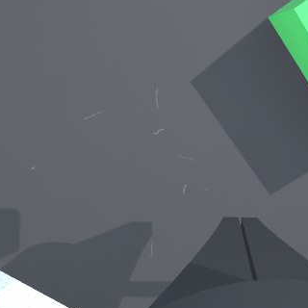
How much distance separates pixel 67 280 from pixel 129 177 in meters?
0.089

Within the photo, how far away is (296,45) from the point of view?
0.545ft

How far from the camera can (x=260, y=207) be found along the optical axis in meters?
0.228

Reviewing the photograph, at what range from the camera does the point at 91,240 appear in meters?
0.254

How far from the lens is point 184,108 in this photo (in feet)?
0.708

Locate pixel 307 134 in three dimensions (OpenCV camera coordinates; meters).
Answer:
(0.091, -0.012, 0.208)

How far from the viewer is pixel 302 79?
0.199m

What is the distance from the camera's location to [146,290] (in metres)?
0.260

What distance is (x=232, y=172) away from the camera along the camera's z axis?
0.223 m

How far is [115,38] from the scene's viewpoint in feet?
0.687

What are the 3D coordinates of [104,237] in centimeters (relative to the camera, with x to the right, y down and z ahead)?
(-3.2, 5.5, 25.1)

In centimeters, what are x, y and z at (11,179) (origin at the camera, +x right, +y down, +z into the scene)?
(-8.9, 1.6, 24.8)

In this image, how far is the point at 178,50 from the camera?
0.206 meters
